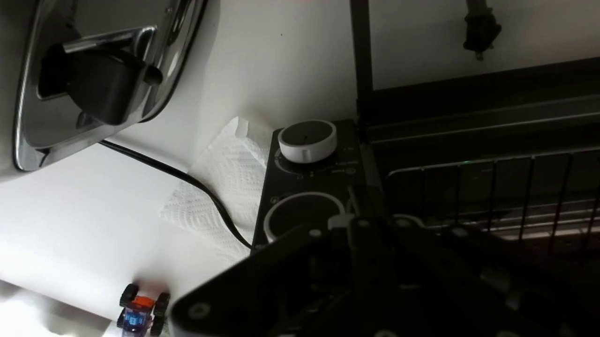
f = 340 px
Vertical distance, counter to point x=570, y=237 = 7.8 cm
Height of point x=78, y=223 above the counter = 0.0 cm
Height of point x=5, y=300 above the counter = 1.7 cm
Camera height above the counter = 29.4 cm
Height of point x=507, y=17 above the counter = 0.0 cm
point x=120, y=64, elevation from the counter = 13.7 cm
